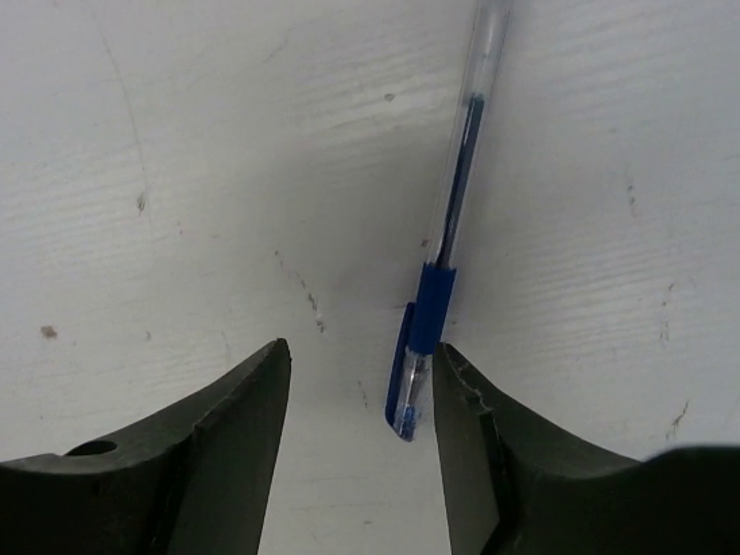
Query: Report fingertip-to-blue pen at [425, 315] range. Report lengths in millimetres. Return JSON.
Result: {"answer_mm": 29}
